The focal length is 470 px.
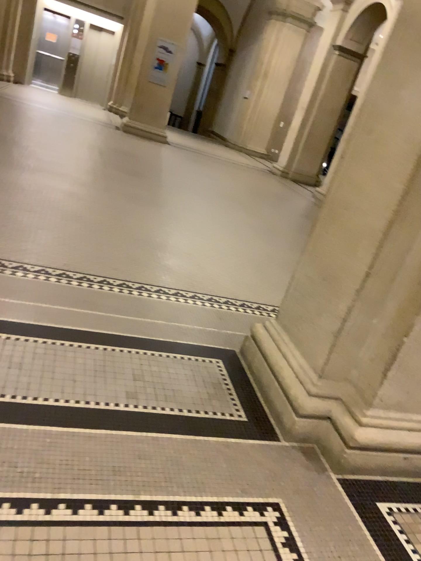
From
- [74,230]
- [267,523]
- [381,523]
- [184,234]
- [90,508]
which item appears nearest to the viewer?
[90,508]

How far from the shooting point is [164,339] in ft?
8.36

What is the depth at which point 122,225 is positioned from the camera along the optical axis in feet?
13.8

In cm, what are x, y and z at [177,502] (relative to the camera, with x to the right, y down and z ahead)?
(-11, 76, 156)

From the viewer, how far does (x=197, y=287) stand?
3.37 m

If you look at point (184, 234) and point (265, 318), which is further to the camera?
point (184, 234)

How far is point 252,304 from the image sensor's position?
328 cm

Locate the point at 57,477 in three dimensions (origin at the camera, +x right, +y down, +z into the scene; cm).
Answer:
(-50, 66, 152)

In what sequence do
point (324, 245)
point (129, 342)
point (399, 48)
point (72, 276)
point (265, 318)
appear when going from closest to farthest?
point (399, 48), point (324, 245), point (129, 342), point (265, 318), point (72, 276)

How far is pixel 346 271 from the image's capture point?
77.5 inches

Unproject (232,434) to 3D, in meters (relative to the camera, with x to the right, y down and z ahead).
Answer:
(0.10, 0.68, 1.98)

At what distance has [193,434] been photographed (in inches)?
75.0

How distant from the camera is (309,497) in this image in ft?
5.76

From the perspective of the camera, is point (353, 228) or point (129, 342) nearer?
point (353, 228)

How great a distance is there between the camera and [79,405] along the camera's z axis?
1858 mm

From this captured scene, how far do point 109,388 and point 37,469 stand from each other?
0.54m

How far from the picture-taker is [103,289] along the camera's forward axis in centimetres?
290

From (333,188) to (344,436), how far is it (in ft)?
3.58

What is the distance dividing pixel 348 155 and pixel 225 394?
4.07 ft

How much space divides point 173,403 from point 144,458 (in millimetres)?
383

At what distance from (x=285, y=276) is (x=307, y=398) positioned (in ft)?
7.33

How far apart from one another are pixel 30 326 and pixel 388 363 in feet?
5.45

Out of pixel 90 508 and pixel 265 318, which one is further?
pixel 265 318
